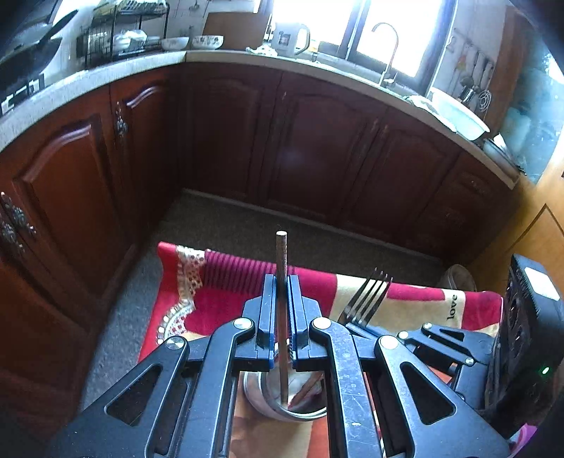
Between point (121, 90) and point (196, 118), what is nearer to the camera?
point (121, 90)

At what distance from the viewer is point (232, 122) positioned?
2.639 feet

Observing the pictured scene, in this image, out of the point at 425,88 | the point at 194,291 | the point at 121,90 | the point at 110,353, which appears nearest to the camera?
the point at 194,291

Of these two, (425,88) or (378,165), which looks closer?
(378,165)

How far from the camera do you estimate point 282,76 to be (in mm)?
641

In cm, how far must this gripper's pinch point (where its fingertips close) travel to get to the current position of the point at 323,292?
19.9

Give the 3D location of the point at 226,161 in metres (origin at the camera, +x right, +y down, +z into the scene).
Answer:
(-0.247, -0.323, 0.957)

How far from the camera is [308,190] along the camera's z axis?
3.300ft

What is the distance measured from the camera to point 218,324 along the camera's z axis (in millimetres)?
286

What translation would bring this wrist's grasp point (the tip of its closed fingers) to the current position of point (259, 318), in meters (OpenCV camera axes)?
(-0.008, 0.001, -0.047)

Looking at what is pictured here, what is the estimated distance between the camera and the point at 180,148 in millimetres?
916

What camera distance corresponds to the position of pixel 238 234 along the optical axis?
1034mm

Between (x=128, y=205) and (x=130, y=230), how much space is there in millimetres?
104

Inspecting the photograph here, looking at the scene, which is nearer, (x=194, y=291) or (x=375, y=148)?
(x=194, y=291)

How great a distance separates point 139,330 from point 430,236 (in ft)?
4.924

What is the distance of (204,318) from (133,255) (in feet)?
2.248

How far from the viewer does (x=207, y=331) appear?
0.912 ft

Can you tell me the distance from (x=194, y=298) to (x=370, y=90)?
817mm

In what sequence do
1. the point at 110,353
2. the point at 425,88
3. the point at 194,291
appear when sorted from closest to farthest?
the point at 194,291 → the point at 110,353 → the point at 425,88

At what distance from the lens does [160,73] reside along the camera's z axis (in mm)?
531

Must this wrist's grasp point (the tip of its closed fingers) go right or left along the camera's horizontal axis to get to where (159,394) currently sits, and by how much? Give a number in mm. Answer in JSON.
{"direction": "left", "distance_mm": 35}

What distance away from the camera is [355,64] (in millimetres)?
962

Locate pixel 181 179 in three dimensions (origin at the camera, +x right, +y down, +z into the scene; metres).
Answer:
(-0.526, -0.278, 1.070)

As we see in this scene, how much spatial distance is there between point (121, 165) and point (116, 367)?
71.9 centimetres

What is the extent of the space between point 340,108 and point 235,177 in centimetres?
58.3

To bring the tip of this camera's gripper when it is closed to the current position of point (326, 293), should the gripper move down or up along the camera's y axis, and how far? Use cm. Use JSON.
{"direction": "down", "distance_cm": 5.8}

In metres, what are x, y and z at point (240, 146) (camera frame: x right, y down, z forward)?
(-0.168, -0.369, 0.889)
